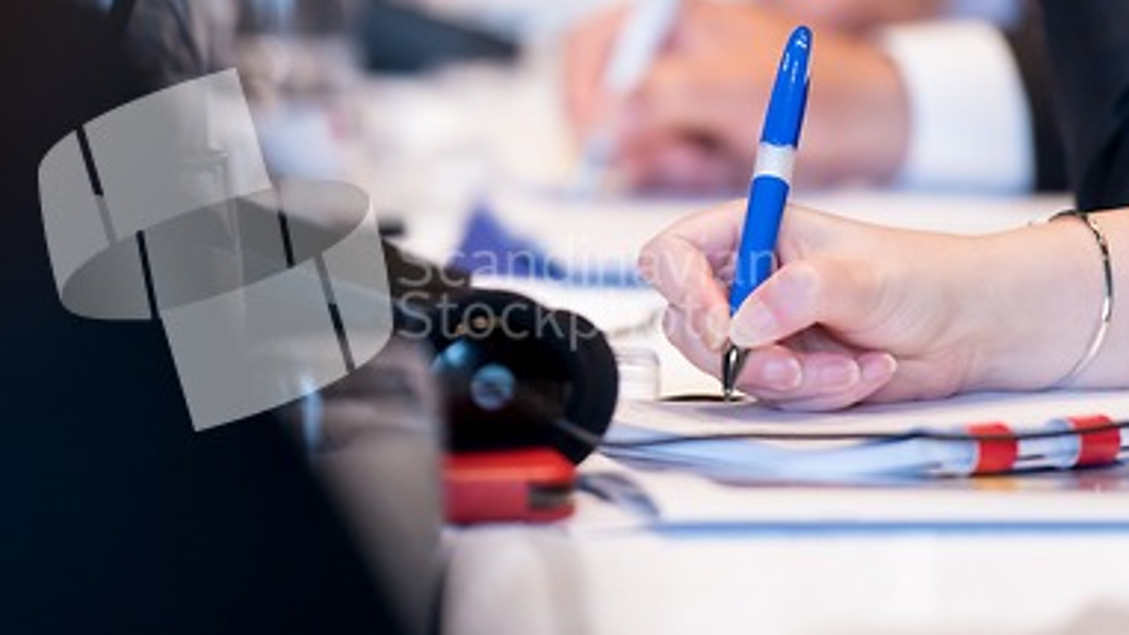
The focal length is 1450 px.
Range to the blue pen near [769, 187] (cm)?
52.5

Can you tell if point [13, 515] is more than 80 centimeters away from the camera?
no

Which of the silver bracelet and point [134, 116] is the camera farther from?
silver bracelet

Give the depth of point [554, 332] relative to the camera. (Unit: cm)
47.9

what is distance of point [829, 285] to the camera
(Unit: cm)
50.3

